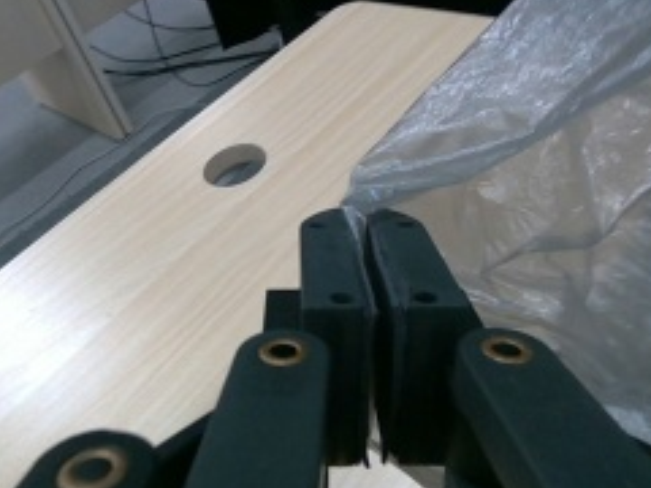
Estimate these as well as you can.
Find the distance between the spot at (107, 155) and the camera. about 175.9 cm
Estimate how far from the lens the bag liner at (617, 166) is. about 14.7 cm
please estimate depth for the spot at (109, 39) about 225.2 cm
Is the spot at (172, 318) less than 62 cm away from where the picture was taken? yes
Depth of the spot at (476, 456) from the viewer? about 7.0 cm
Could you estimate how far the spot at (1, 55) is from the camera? about 144.4 cm
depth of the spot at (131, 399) about 31.7 cm
